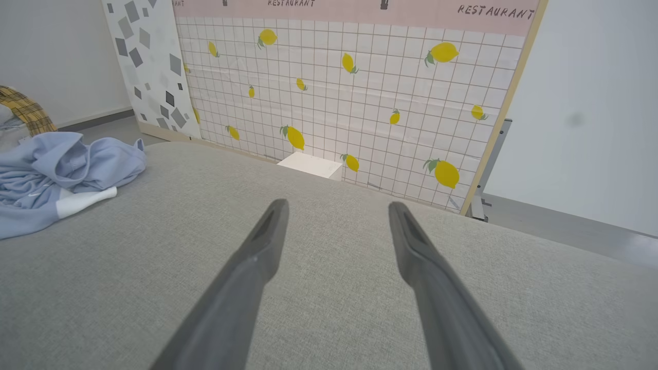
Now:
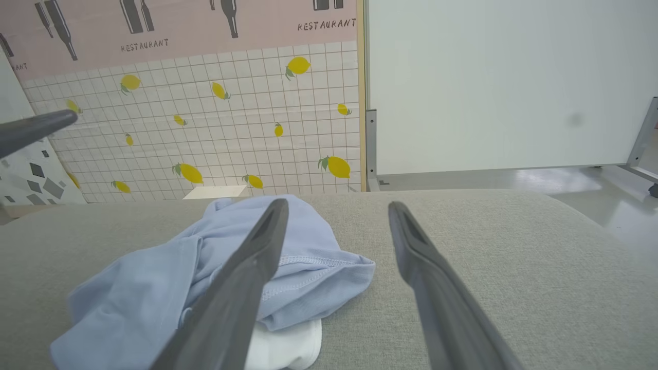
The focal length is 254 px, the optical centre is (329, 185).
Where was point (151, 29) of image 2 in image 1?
out of view
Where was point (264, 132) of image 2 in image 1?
[379, 116]
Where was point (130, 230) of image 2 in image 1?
[257, 193]
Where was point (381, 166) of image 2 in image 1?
[491, 186]
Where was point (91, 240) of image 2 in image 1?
[221, 191]
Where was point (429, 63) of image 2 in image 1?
[604, 82]
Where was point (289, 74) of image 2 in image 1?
[429, 60]
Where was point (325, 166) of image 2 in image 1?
[431, 169]
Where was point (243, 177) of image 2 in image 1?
[342, 155]
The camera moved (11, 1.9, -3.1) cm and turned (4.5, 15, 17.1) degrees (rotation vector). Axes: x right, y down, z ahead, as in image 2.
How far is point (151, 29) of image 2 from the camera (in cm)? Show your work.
Same point in image 1: out of view, so can't triangulate
Estimated depth ≈ 76.5 cm
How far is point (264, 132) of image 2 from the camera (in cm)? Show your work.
Same point in image 1: (379, 116)
Lens distortion: small
Corrected for the turn = (379, 116) rotated by (-4.5, -15, -17.1) degrees = (294, 136)
Parallax in x = 294 - 264 = 30 px
Pixels from centre = 294 - 329 = -35 px
Depth = (focal length · move right - pixels from centre · move ahead) / parallax = (254 · 11 - (-35) · (-3.1)) / 30 = (2794 - 108.5) / 30 = 2685.5 / 30 = 89.5 cm
